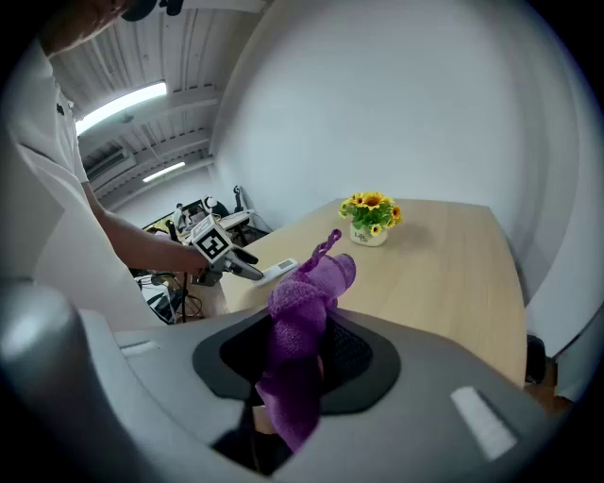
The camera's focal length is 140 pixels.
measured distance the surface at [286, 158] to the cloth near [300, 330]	60.0 in.
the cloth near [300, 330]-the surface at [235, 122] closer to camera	The cloth near [300, 330].
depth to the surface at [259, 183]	79.5 in.
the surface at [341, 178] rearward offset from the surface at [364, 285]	26.9 in.
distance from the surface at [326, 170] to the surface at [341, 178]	6.0 in.
